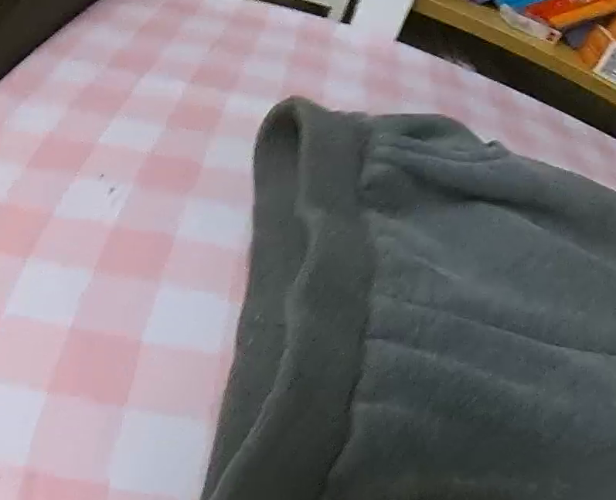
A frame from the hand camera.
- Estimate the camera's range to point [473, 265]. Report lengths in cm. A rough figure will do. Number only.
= 23
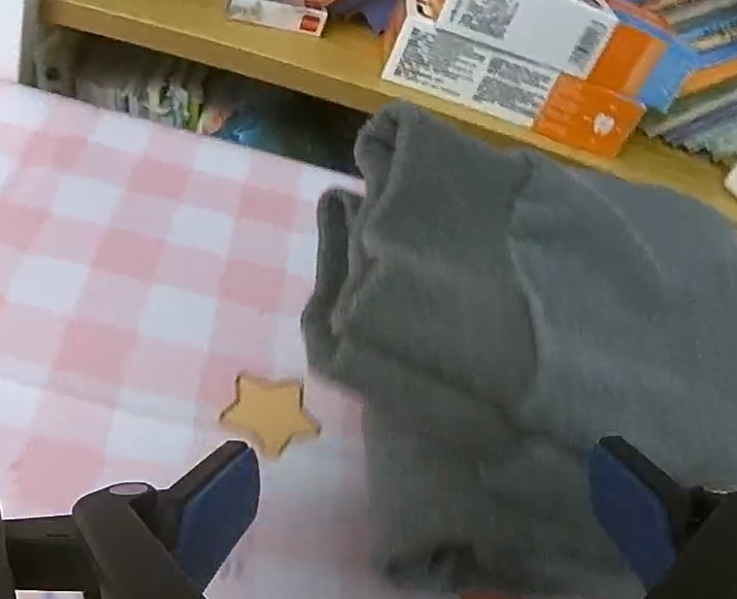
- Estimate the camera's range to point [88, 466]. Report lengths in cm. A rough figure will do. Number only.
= 21
